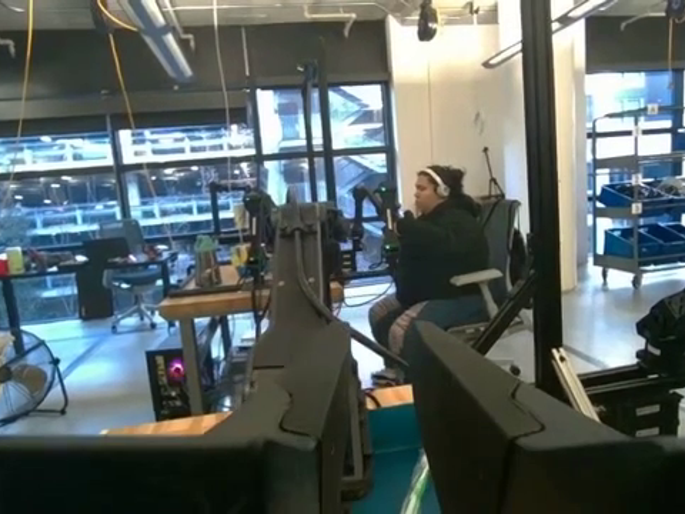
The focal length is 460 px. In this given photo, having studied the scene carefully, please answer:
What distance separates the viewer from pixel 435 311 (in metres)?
2.267

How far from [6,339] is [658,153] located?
5.787 meters

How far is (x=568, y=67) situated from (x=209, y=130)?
3488 mm

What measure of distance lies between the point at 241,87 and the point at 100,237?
6.414 feet

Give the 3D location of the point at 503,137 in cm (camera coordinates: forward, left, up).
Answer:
(481.9, -167.7, 124.3)

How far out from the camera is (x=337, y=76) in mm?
4698

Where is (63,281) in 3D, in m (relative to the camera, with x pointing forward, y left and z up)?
(4.207, 2.550, -0.229)

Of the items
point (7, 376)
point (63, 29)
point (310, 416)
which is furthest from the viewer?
point (63, 29)

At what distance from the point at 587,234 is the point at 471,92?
1.888 metres

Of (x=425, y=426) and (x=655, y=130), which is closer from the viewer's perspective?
(x=425, y=426)

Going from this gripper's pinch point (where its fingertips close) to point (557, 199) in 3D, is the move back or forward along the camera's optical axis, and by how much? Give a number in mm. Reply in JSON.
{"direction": "forward", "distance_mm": 608}

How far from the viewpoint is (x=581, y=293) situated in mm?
4467

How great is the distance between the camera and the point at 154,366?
252.0cm

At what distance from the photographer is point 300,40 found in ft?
15.057

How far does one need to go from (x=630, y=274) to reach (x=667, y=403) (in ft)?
15.458

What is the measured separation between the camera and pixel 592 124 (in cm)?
464.5

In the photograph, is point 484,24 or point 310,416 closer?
point 310,416

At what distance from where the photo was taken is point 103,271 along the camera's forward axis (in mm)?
4243

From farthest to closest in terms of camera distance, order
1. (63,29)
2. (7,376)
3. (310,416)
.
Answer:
(63,29), (7,376), (310,416)

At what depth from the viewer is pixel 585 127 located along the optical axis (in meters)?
4.594

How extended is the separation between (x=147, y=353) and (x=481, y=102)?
400.1 cm

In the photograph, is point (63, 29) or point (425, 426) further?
point (63, 29)

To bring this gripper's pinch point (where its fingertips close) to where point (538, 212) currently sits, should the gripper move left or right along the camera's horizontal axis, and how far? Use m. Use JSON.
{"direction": "right", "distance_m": 0.297}

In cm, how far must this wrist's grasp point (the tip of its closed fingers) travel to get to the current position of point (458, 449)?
3.8

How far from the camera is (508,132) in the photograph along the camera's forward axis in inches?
186.31

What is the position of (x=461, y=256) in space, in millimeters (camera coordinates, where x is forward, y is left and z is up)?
(2280, -588, 3)

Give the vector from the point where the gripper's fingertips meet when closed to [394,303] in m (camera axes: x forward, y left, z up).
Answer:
(2.433, -0.276, -0.235)
